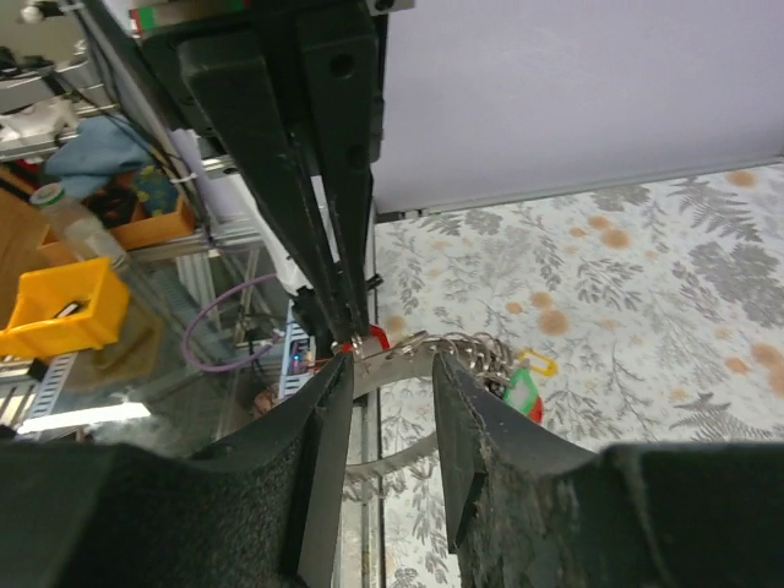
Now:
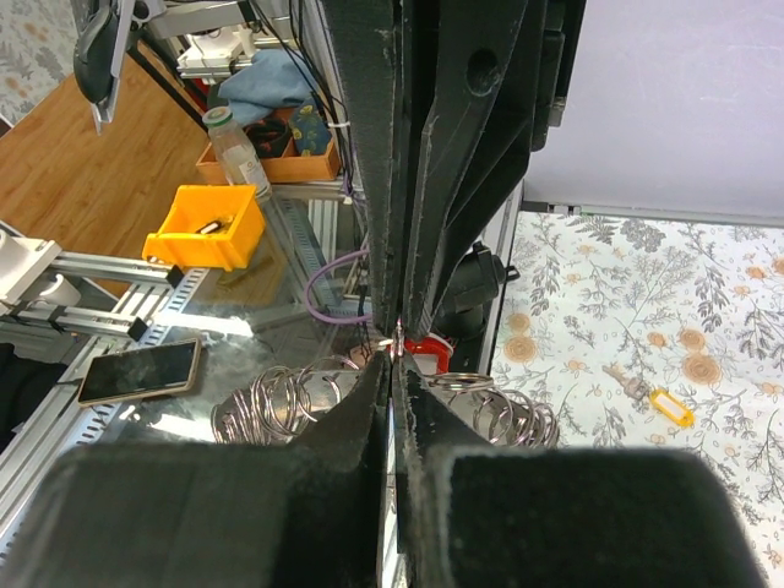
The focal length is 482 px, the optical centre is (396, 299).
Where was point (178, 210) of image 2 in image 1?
[26, 299]
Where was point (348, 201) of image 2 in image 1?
[215, 252]
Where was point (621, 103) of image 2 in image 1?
[435, 112]
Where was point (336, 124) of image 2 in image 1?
[179, 179]
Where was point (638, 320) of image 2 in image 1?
[496, 295]
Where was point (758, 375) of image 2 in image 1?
[597, 315]
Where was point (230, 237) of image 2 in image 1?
[92, 313]
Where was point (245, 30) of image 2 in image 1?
[63, 101]
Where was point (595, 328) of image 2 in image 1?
[462, 312]
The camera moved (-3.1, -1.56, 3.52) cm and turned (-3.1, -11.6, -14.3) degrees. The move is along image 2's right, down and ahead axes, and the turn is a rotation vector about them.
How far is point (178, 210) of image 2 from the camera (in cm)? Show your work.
In image 1: (26, 299)
Lens distortion: small
Without the rotation = (26, 299) rotated by (3.1, 11.6, 14.3) degrees = (172, 205)
Parallax in x = 172 - 178 = -6 px, too small to triangulate
Depth ~ 81.3 cm
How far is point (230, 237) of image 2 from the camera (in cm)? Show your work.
In image 1: (92, 313)
Lens distortion: small
Without the rotation = (92, 313) rotated by (3.1, 11.6, 14.3) degrees = (221, 230)
Parallax in x = 221 - 230 = -9 px, too small to triangulate
Depth ~ 70.3 cm
